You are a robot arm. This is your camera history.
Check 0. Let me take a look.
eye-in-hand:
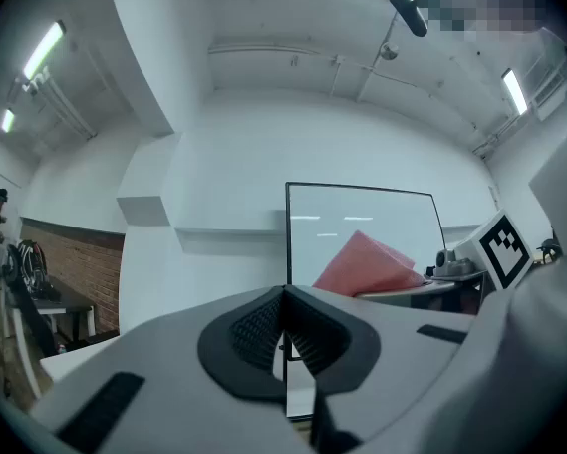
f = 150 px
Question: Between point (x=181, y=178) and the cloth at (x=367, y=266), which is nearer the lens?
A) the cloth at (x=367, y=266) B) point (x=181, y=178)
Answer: A

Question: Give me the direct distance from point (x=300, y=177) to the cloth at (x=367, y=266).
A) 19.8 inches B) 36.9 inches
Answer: B

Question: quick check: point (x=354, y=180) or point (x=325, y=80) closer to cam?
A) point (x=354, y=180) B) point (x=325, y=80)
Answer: A

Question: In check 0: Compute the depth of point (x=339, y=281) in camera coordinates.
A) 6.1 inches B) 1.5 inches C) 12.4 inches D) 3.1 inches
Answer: A

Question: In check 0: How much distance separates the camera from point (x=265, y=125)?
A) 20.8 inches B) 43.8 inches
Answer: B

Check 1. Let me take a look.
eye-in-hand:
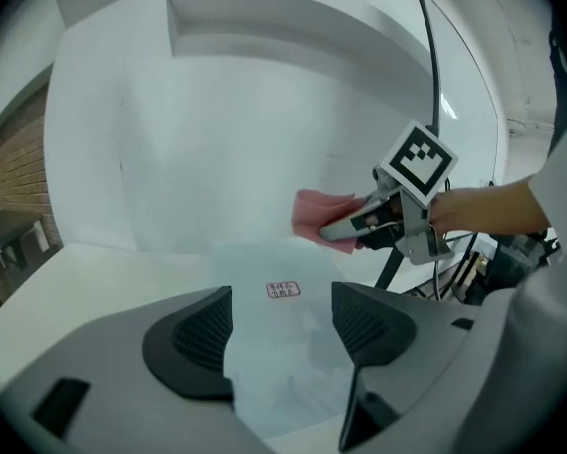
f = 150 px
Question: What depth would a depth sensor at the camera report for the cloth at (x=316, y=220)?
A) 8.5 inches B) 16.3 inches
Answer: A

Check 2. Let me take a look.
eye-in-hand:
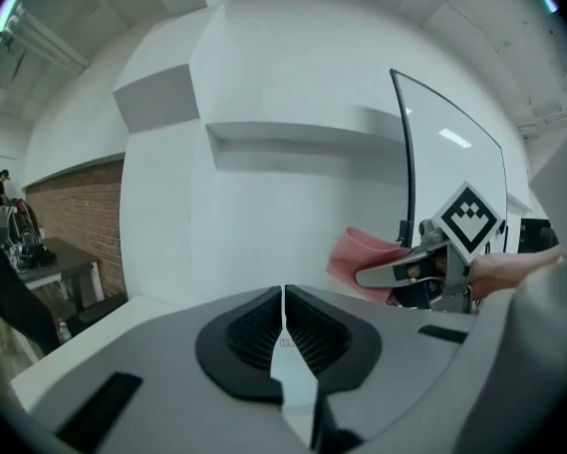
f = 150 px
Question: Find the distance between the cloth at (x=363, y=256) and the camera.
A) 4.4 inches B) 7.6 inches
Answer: B

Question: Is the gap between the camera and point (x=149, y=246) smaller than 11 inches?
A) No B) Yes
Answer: A

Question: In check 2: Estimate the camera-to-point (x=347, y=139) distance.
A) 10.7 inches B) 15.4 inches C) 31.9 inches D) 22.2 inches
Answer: D

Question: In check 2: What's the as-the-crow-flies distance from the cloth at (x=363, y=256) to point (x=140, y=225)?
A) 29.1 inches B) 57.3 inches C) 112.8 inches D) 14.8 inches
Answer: A

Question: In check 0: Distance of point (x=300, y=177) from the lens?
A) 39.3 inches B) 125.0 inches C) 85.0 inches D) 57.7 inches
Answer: A

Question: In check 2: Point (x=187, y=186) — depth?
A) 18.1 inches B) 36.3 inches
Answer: A

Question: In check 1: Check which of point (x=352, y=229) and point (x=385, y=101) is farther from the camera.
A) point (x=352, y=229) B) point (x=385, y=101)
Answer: B

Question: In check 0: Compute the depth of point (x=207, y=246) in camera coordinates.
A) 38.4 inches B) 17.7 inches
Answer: A

